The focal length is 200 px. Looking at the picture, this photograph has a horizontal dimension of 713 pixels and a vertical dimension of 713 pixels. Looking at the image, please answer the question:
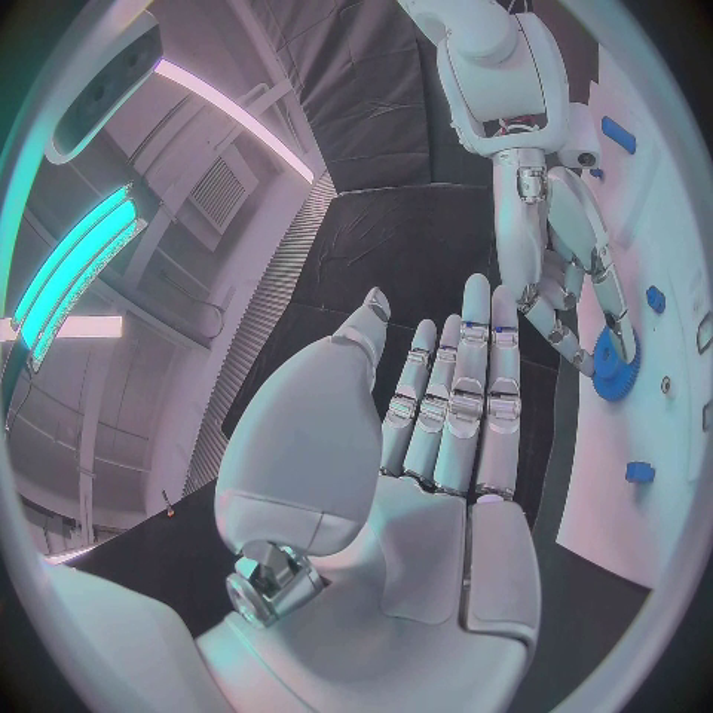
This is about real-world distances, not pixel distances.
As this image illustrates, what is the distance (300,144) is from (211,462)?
2976 mm

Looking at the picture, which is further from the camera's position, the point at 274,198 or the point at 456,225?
the point at 274,198

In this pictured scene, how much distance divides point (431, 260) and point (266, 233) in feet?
5.393

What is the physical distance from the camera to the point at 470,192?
0.924 meters

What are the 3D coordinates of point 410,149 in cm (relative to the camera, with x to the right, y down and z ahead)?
(30.4, -100.0, 93.8)

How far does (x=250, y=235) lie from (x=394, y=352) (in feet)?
6.084

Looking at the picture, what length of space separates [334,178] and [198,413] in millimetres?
1848

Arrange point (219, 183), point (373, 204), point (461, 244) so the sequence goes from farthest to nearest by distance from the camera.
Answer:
point (219, 183) → point (373, 204) → point (461, 244)

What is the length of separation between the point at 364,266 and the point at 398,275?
0.206m

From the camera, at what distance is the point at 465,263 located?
795 millimetres

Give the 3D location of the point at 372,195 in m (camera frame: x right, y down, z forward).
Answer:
(0.084, -0.889, 1.204)

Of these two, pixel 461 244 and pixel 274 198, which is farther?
pixel 274 198

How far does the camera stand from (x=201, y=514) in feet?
1.674

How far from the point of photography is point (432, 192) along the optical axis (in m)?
1.018

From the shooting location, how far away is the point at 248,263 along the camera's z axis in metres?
1.667

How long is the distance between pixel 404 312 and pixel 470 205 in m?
0.656

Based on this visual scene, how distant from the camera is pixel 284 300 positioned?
1.278 metres

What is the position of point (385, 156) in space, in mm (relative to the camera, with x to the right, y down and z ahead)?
(162, -1021, 1029)

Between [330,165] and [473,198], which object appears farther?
[330,165]

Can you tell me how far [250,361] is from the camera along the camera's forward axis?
4.098ft

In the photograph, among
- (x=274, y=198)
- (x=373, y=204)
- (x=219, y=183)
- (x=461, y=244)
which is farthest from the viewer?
(x=274, y=198)

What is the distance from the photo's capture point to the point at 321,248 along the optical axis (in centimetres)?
122.5

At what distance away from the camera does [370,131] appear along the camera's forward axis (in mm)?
930
